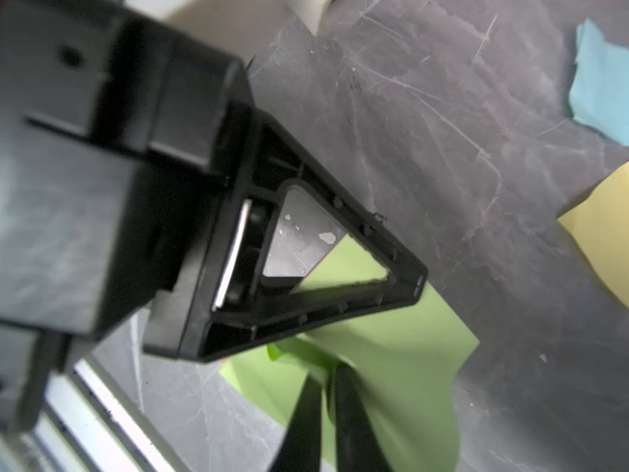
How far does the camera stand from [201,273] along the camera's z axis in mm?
68

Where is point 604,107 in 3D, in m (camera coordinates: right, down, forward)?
(0.224, -0.093, 0.196)

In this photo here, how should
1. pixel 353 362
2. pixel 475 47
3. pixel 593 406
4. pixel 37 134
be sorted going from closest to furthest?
pixel 37 134 < pixel 353 362 < pixel 593 406 < pixel 475 47

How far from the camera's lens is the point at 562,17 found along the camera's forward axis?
0.690 feet

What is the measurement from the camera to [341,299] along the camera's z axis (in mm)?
91

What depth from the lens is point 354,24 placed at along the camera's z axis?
228 mm

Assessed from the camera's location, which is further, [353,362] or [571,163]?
[571,163]

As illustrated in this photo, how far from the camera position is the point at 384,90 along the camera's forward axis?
0.220 m

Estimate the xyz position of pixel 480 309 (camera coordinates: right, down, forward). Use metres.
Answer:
(0.124, 0.051, 0.195)

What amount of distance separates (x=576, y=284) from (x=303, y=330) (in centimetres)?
22.0

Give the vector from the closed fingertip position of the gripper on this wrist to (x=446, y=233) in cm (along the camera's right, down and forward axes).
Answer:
(10.0, -5.1, 10.7)

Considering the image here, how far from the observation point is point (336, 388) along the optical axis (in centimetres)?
7.4

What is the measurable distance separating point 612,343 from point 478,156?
0.155m

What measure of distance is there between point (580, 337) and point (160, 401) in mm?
317

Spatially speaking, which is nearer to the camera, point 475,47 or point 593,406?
point 593,406

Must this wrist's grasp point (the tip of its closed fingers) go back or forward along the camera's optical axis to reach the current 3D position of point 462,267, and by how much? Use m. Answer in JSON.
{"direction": "forward", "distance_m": 0.103}

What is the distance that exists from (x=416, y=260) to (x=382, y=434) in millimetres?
53

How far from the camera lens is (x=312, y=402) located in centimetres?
7.0

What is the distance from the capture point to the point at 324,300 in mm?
89

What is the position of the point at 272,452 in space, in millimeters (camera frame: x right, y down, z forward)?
(-9, 46, 61)

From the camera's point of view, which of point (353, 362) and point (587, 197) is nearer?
point (353, 362)

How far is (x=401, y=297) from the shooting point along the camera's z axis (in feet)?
0.321

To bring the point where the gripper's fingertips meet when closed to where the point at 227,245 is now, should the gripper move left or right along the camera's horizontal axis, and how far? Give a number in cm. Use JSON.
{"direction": "left", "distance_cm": 2.5}

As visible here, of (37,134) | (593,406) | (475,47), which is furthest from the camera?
(475,47)

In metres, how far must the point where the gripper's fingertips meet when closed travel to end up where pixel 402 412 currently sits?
0.032

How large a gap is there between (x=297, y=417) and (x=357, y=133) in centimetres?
19.8
